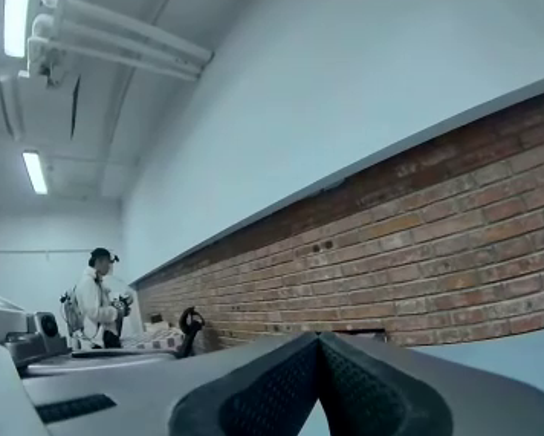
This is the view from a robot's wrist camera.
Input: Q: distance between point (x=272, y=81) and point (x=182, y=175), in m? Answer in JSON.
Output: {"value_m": 1.093}
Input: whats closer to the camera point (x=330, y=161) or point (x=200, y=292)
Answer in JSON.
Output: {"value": "point (x=330, y=161)"}
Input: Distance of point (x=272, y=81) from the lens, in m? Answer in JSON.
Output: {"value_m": 1.039}
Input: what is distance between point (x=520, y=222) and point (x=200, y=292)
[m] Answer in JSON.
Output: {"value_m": 2.011}
